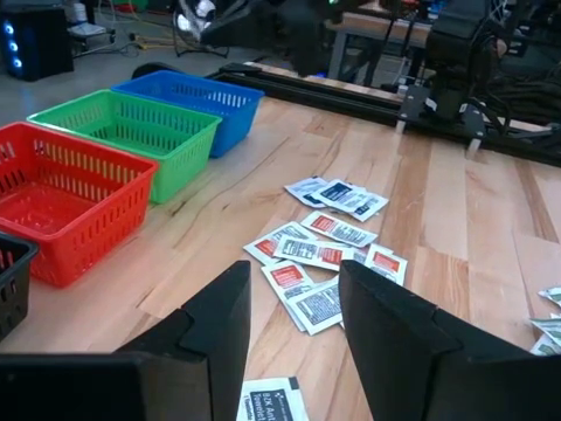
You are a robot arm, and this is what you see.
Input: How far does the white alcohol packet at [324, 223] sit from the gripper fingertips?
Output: 9.7 inches
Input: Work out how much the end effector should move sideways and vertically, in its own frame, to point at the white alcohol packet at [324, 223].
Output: right: 1.8 inches; down: 2.9 inches
